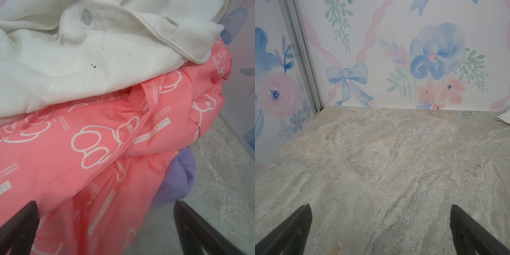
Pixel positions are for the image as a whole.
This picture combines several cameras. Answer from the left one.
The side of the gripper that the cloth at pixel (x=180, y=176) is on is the right.
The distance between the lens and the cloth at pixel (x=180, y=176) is 15.6cm.
